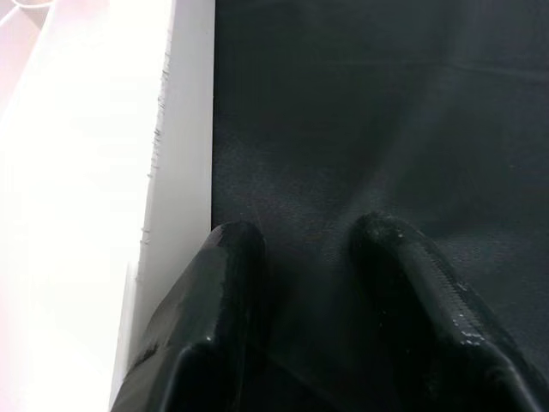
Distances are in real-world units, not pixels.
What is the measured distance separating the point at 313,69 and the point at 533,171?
86mm

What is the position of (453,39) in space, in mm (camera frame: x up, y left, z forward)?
(64, -68, 134)

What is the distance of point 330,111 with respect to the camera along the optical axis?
0.128m

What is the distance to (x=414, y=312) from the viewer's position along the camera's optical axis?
64 millimetres

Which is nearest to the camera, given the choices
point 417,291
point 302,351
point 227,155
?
point 417,291

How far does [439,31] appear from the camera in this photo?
0.136 metres

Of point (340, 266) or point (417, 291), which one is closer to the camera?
point (417, 291)

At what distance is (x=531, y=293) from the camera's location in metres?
0.089

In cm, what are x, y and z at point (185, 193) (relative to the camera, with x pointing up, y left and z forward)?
(0.3, 2.7, 9.9)

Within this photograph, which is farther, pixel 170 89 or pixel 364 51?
pixel 364 51

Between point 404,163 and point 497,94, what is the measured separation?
0.045 metres

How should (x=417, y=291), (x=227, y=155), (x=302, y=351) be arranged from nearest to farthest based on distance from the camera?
(x=417, y=291) < (x=302, y=351) < (x=227, y=155)

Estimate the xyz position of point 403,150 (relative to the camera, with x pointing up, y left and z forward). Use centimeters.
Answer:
(1.8, -4.1, 11.4)

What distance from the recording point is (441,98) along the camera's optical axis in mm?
122

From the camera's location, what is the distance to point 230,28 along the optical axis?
6.41 inches

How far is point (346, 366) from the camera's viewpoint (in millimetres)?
87

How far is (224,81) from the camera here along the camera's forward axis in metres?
0.146

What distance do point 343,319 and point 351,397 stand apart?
0.019 meters

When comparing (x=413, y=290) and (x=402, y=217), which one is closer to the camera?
(x=413, y=290)

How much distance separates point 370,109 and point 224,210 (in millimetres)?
63

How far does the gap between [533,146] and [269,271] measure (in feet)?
0.303

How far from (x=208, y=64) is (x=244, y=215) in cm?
7.2

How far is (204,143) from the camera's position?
0.124 m
